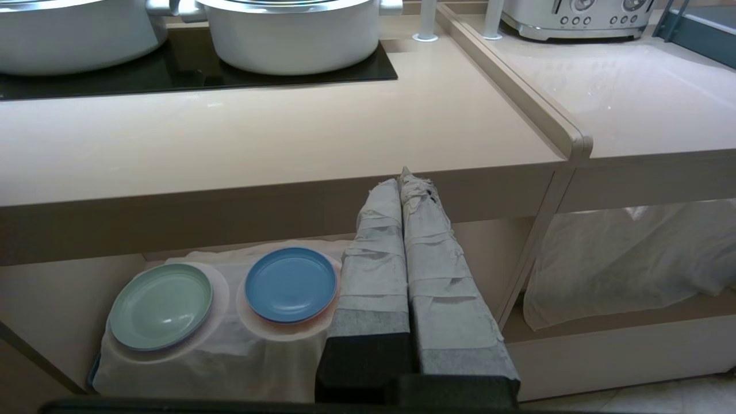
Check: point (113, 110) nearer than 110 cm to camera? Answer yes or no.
yes
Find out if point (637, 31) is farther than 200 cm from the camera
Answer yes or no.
no
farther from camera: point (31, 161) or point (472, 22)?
point (472, 22)
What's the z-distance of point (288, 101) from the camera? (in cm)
58.3
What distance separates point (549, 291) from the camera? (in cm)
83.5
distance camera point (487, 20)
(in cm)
81.6
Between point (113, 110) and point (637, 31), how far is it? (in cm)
104.6
